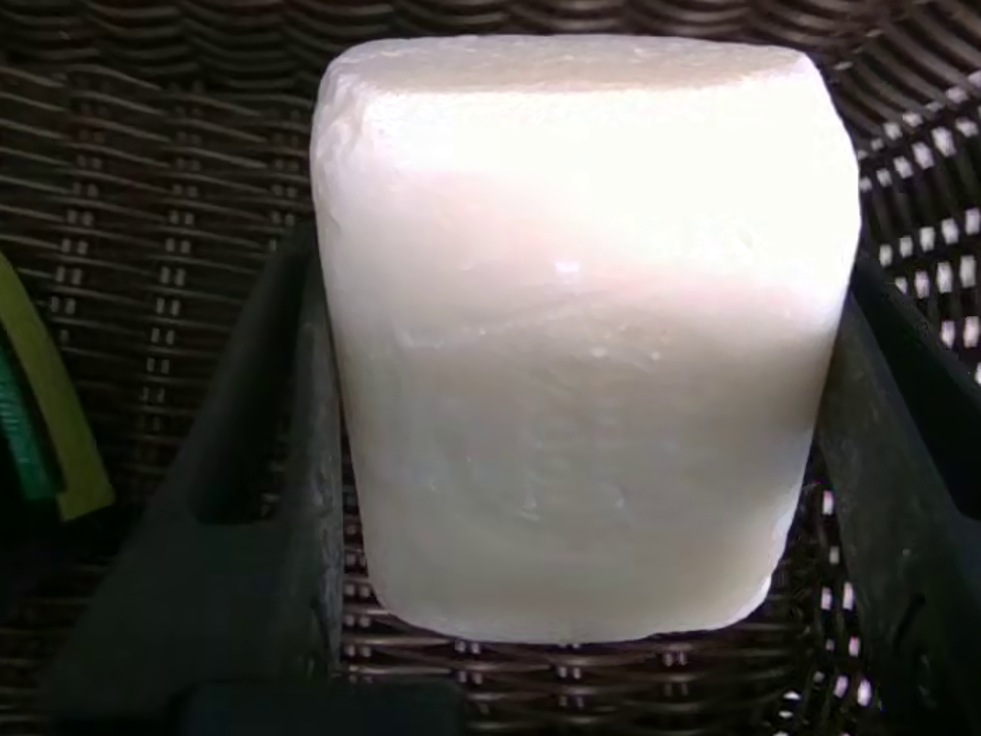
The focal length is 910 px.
Query: How far back from the lens is the white soap bar? Tell me briefly.
Result: About 10.9 cm from the camera.
Query: Measure the width of the white soap bar from the image. Tell me briefly.
Result: About 6.2 cm, judging by the image.
